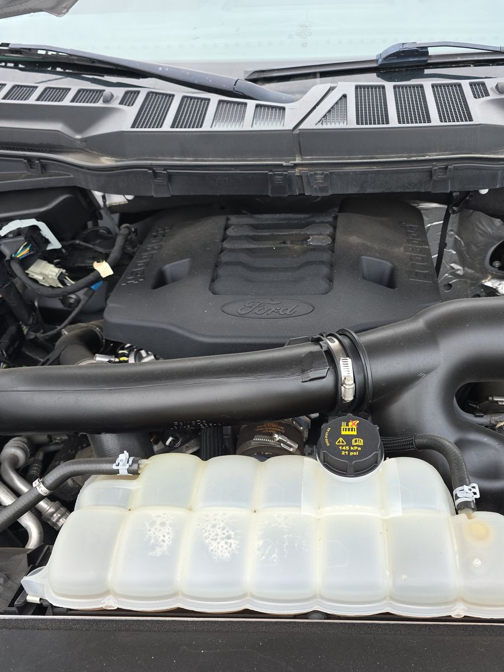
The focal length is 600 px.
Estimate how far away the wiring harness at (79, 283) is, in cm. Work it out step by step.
Opposite edges: (10, 267), (131, 231)
True span ≈ 18.8 cm
Apparent span = √((131 - 10)² + (267 - 231)²) = 126 px
Distance = focal length · true span / apparent span = 600 · 18.8 / 126 = 89.5 cm
